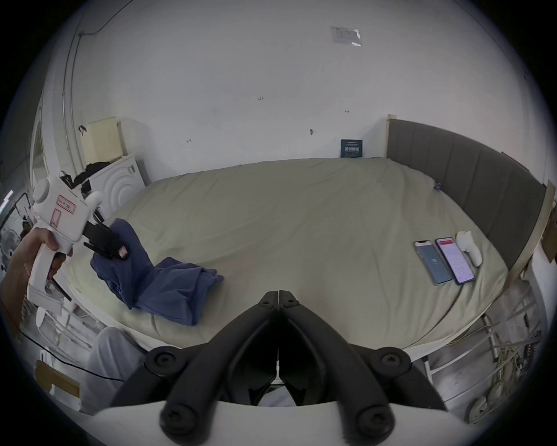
Prompt: Looking at this photo, what's the depth of the point at (186, 260), in millimeters? Use a full sentence.
Response: Measured from the camera, the point at (186, 260) is 394 mm away.

Prompt: how far away is the point at (237, 261) from the camera in this shot
I need it in millimeters. Use a full sentence.
Response: In camera coordinates, the point at (237, 261) has a depth of 380 mm.

Prompt: Which is nearer to us in this shot, the point at (417, 158) or the point at (396, 299)? Use a full sentence.
Response: In this photo, of the point at (417, 158) and the point at (396, 299), the one closer to the camera is the point at (396, 299).

Prompt: Depth estimate for the point at (261, 189), please. I need it in millimeters. Use a full sentence.
Response: Looking through the camera, the point at (261, 189) is about 700 mm away.

